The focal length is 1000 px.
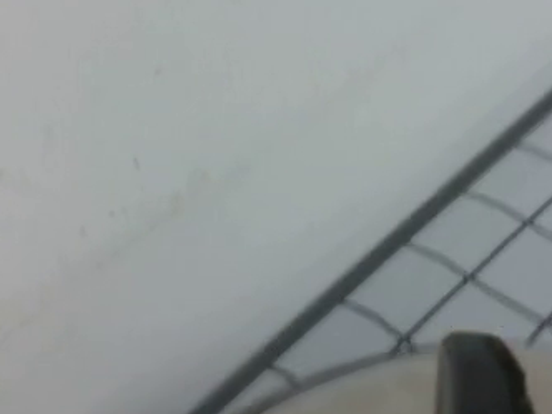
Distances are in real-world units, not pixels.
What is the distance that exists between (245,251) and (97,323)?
6.9cm

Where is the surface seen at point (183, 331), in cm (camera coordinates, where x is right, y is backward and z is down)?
(-3.3, -36.4, 4.5)

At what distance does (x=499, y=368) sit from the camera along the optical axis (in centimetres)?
9.9

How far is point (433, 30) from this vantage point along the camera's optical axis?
0.42m

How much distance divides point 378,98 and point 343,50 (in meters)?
0.04

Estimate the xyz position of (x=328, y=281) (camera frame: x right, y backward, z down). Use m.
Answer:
(0.022, -0.424, 0.031)

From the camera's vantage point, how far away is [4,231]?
0.937ft

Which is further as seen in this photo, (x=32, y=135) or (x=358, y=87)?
(x=358, y=87)

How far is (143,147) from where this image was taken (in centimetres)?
31.5

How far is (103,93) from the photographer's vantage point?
294 mm

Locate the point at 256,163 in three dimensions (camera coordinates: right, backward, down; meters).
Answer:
(-0.007, -0.360, -0.016)

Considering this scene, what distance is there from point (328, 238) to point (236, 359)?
0.06 metres

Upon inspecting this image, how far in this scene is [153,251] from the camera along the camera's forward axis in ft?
1.10

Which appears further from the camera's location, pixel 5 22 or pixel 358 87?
pixel 358 87

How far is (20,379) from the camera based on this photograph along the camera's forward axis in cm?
31.3

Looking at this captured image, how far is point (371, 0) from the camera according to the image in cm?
37.7

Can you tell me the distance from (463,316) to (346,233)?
63 millimetres

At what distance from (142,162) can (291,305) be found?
0.12m

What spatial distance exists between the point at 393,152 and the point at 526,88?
10.9 centimetres

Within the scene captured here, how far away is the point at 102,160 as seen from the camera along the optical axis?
30.3 cm

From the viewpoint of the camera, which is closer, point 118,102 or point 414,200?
point 118,102
